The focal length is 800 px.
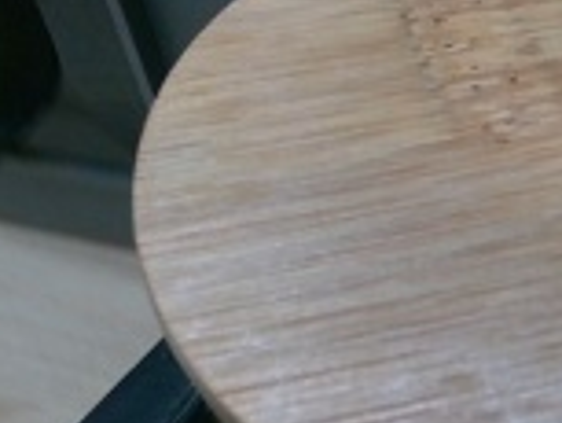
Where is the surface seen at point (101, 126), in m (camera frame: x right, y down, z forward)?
(-0.033, -0.015, 0.165)

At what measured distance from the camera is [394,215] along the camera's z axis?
0.06m

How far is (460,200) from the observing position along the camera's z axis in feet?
0.20

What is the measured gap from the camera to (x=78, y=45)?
0.498 feet

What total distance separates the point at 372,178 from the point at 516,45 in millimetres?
20

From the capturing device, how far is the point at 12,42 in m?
0.16

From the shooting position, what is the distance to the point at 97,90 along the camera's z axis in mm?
158

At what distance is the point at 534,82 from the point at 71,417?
0.447ft

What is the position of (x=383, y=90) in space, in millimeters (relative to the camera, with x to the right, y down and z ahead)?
(9, -10, 69)

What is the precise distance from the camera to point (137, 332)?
0.616ft

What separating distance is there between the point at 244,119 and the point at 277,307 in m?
0.02

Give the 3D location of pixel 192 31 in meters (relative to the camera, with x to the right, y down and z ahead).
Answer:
(-0.013, -0.029, 0.139)

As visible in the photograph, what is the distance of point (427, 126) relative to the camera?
6.5cm

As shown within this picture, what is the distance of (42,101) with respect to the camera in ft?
0.56

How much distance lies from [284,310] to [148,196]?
0.01 m

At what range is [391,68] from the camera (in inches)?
2.78

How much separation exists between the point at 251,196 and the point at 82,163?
0.12 metres
